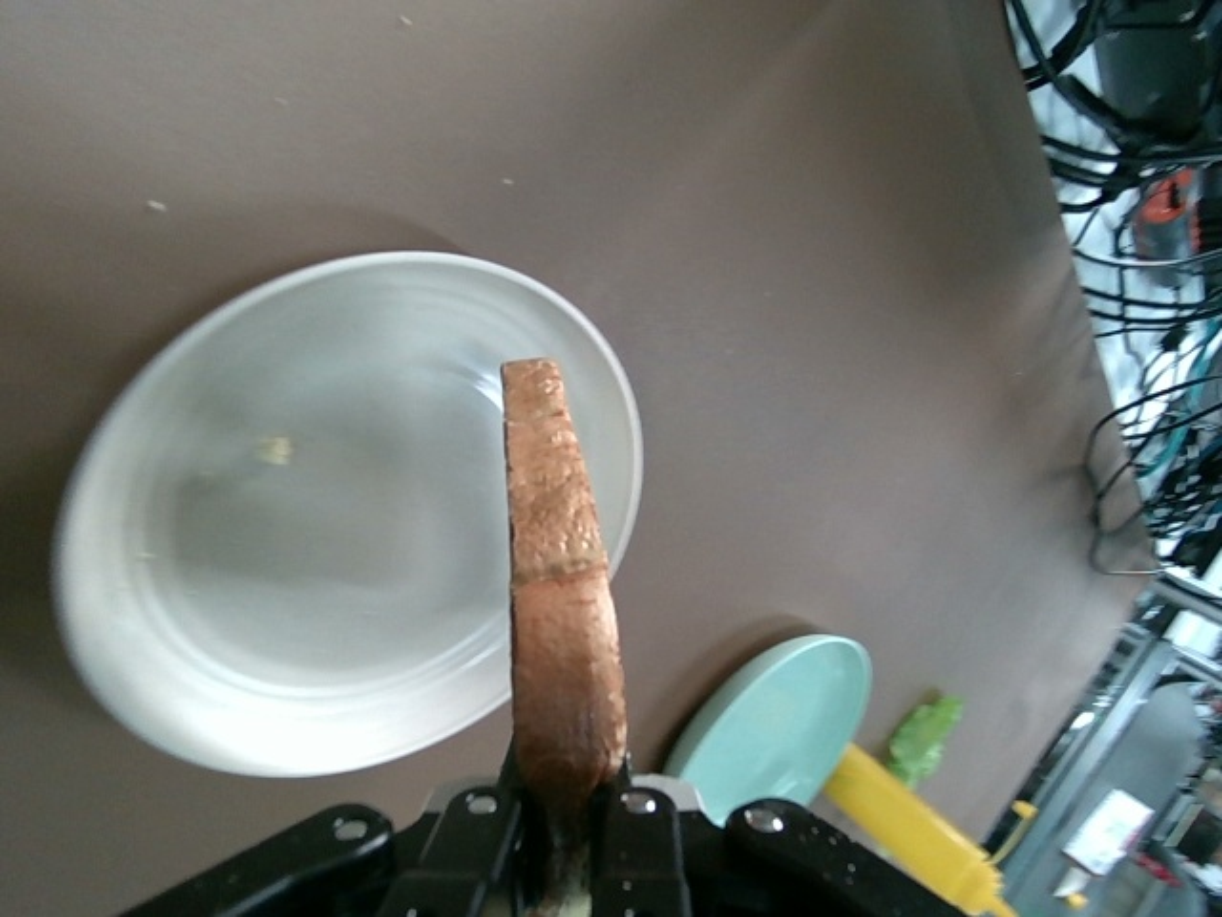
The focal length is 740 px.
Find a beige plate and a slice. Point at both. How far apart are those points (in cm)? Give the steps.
Beige plate: pixel (231, 633), depth ≈ 25.0 cm
Slice: pixel (558, 595), depth ≈ 12.2 cm
Offset in the image plane ≈ 12.6 cm
Depth offset = 25.0 - 12.2 = 12.8 cm
Total distance = √(offset in the image plane² + depth offset²) = √(12.6² + 12.8²) = 18.0 cm
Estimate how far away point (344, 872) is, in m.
0.103
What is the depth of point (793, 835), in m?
0.106
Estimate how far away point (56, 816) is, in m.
0.248
